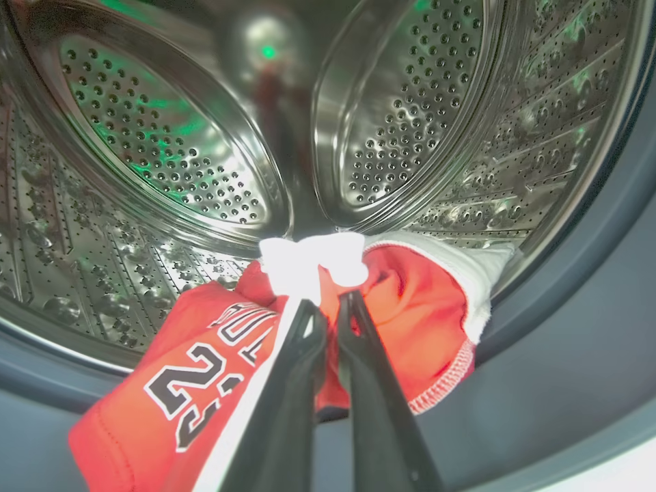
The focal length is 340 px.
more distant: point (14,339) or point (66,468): Point (14,339).
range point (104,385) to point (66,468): 5.3 cm.
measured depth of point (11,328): 18.8 cm.
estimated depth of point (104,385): 20.5 cm.
